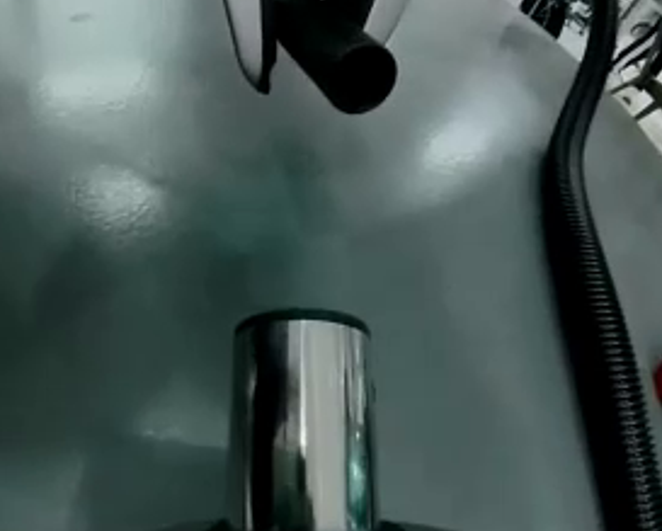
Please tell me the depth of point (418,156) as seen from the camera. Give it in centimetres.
30.9 cm
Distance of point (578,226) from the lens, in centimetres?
27.5 cm
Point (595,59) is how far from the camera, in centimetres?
33.8 cm
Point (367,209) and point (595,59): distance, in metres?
0.331 m
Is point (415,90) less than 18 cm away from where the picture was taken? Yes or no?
no
